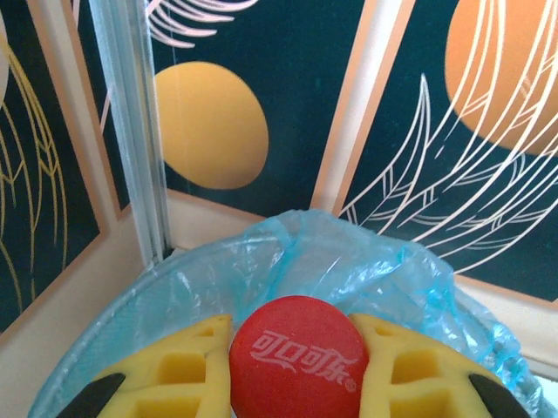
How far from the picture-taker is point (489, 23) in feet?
0.944

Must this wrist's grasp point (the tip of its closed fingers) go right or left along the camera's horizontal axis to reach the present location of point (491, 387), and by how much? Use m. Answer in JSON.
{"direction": "right", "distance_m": 0.035}

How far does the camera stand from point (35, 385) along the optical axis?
0.394 m

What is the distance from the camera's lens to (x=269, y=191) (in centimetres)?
47.2

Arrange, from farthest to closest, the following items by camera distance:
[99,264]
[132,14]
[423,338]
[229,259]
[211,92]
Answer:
[99,264] > [211,92] > [132,14] > [229,259] > [423,338]

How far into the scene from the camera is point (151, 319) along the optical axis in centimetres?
21.2

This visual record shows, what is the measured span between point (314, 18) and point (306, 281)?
0.809 feet

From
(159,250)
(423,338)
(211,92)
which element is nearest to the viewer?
(423,338)

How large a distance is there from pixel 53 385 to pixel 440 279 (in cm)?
22.3

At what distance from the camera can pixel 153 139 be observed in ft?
1.487

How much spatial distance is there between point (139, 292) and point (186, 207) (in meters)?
0.338

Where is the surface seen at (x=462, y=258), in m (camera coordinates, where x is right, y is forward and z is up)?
(0.246, 0.455, -0.063)

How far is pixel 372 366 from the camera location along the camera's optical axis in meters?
0.066

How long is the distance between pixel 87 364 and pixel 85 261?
0.297 m

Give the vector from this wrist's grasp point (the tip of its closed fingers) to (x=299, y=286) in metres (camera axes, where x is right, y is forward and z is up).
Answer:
(0.013, 0.133, -0.016)

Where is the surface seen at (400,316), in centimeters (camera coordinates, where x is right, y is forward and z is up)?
(8.0, 22.2, -6.8)

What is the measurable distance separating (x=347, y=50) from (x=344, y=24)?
2.3 centimetres

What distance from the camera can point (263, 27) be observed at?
33.9 centimetres

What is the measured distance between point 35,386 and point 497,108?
1.903 ft

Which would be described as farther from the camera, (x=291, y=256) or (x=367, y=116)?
(x=367, y=116)

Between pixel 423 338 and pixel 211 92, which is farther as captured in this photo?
pixel 211 92

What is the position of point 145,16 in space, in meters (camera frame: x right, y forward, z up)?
(-0.139, 0.360, 0.205)

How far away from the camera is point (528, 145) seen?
0.341 metres

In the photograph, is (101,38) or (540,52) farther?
(101,38)

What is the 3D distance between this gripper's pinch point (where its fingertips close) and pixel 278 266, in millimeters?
144

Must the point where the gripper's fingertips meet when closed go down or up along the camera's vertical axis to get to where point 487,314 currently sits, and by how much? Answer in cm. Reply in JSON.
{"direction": "down", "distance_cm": 3.1}

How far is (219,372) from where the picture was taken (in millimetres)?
65
